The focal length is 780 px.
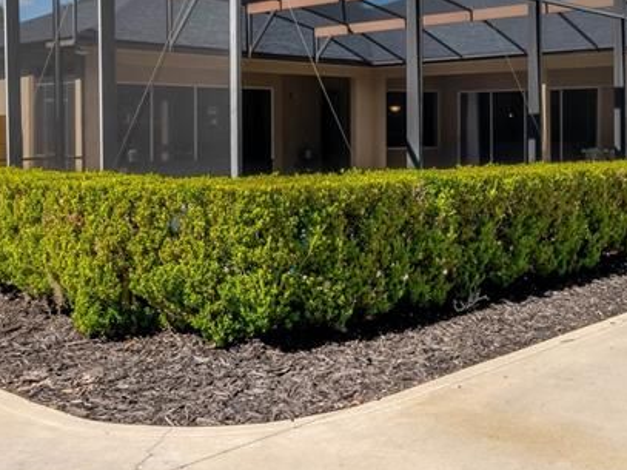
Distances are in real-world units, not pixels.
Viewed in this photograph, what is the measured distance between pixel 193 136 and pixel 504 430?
3202 mm

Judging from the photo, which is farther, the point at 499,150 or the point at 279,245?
the point at 499,150

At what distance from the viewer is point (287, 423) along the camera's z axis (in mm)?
4154

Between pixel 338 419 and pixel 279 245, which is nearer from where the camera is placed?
pixel 338 419

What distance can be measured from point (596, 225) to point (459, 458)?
170 inches

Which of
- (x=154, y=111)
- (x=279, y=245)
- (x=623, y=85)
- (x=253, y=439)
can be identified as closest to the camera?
(x=253, y=439)

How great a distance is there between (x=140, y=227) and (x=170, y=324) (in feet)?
2.31

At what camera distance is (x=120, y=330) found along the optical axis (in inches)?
226

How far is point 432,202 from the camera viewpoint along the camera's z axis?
574 cm

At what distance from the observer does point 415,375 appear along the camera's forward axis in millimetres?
4811

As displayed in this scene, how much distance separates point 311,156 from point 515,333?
870cm

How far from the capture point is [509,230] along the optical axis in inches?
251

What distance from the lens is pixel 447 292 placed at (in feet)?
19.6

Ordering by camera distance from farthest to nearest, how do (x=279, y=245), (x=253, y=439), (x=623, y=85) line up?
(x=623, y=85) > (x=279, y=245) > (x=253, y=439)

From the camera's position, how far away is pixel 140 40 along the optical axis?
21.2ft

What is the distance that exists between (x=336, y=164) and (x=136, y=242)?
677cm

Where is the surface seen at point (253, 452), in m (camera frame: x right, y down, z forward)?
(-0.24, 0.96, 3.80)

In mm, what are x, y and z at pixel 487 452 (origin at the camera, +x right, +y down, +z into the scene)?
(804, 978, 3629)

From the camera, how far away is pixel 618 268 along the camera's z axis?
7.63 m

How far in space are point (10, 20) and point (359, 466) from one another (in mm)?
6183

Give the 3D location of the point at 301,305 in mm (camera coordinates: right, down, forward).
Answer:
(-50, 433, 5180)

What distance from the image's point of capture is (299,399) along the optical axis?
4.46 m
